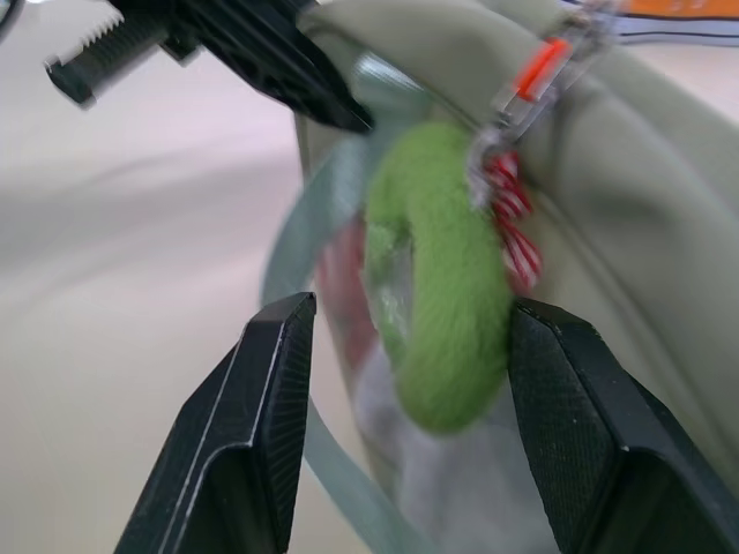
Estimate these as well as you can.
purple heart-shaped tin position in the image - can't see any purple heart-shaped tin
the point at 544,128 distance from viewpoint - 8.7 centimeters
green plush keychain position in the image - 445,264
